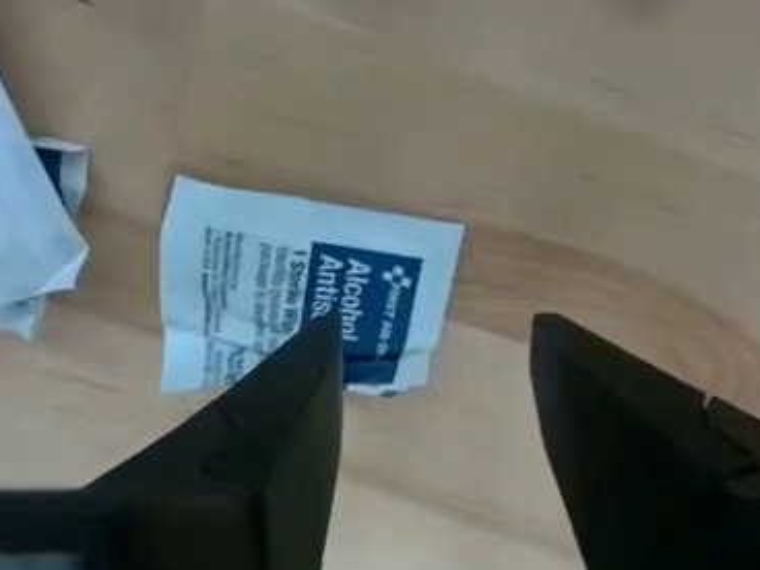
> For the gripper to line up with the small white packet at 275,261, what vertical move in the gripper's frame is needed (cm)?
1.0 cm up
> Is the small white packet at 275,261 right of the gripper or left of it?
Left
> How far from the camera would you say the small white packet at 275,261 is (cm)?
About 11.8 cm
